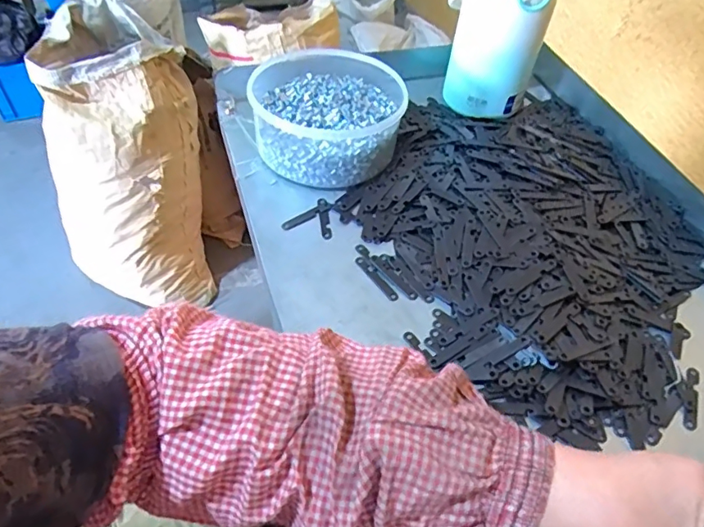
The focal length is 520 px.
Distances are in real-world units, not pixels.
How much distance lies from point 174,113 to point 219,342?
1.037m

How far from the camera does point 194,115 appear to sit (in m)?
1.248

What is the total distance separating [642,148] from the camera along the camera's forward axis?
0.548 meters

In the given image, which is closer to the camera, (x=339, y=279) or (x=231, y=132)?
(x=339, y=279)

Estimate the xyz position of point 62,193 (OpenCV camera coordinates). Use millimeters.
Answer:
(-706, -171, 1276)

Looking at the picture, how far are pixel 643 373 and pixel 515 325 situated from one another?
0.319 ft

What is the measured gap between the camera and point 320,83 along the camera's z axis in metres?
0.544

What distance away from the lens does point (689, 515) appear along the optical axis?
24.0cm

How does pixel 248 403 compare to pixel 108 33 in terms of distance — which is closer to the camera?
pixel 248 403

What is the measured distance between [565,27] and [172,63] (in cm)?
124.0

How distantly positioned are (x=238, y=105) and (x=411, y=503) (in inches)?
18.93

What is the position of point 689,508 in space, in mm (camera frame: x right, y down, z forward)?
(155, 113, 240)

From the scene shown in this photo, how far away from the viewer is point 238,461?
0.863 ft

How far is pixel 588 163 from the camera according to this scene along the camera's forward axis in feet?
1.734

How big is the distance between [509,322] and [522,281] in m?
0.041

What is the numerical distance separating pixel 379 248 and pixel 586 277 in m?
0.169

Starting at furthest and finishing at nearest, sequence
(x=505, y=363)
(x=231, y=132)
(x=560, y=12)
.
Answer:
1. (x=560, y=12)
2. (x=231, y=132)
3. (x=505, y=363)

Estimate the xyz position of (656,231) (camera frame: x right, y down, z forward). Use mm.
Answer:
(278, -30, 477)

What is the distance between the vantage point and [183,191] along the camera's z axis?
4.122 feet

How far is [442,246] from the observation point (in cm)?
44.7

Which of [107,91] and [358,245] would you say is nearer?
[358,245]

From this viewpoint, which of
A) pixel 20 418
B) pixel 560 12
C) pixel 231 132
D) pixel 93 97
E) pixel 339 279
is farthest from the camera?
pixel 560 12

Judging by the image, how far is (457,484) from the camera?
24.5 cm
